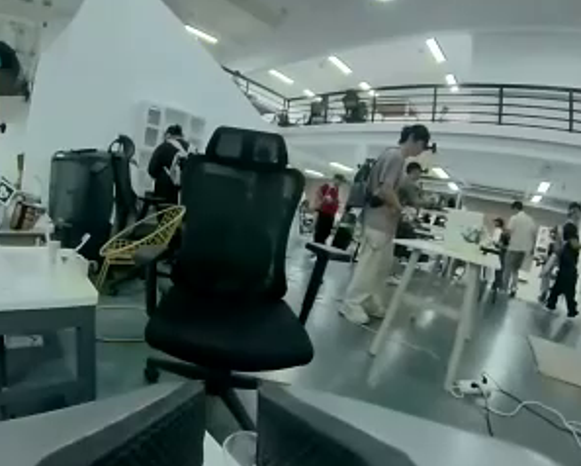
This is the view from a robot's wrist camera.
Given the point at (134, 288) and the point at (116, 55), the farther one from the lens is the point at (116, 55).
Out of the point at (51, 89) and the point at (128, 69), the one further from the camera is the point at (128, 69).
The point at (235, 20) lies at roughly 599 cm from the camera.
When the point at (337, 382) and the point at (235, 42) are compared by camera distance, the farther is the point at (235, 42).
